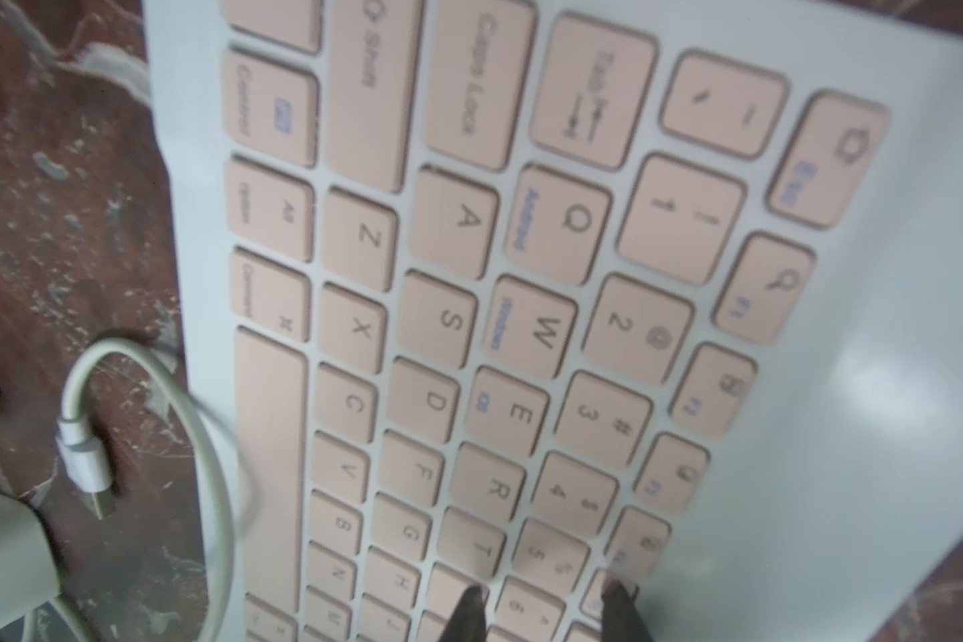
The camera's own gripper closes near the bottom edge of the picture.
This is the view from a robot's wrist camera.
Distance, please: fingertips to the loose USB plug near <86, 467>.
A) 9.5 centimeters
B) 14.2 centimeters
B) 14.2 centimeters
